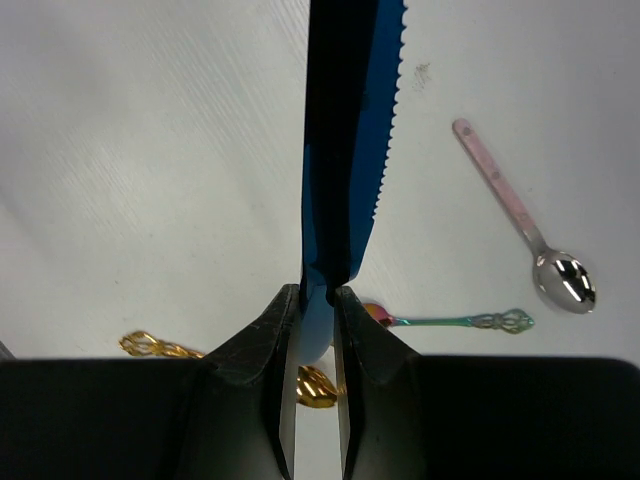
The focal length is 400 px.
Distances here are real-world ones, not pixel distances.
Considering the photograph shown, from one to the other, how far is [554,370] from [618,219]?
16.32 inches

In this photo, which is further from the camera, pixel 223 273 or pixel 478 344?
pixel 478 344

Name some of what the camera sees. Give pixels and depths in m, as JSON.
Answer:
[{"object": "pink-handled spoon", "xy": [515, 212], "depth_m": 0.348}, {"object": "blue serrated knife", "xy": [345, 130], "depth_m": 0.084}, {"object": "rainbow-handled spoon", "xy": [450, 321], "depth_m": 0.373}, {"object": "gold spoon", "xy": [318, 386], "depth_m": 0.370}]

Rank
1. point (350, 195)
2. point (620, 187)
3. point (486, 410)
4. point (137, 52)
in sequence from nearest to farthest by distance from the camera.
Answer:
point (486, 410) < point (350, 195) < point (137, 52) < point (620, 187)

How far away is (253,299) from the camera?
357mm

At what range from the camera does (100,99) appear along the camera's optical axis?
0.311 meters

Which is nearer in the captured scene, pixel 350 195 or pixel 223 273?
pixel 350 195

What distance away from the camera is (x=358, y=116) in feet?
0.269

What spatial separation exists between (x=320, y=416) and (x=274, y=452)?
34.8 cm

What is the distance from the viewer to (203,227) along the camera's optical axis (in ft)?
1.113

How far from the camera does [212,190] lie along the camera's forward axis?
0.332 metres

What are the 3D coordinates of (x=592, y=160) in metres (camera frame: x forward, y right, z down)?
(0.343, 0.243, -0.069)

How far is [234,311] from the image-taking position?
1.176 feet

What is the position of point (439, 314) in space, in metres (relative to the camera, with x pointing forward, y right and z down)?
(0.370, 0.116, 0.072)

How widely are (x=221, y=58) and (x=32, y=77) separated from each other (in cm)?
14.8

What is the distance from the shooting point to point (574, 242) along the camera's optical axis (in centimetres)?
36.0

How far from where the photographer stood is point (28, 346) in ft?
1.165

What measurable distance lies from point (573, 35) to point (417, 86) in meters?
0.134
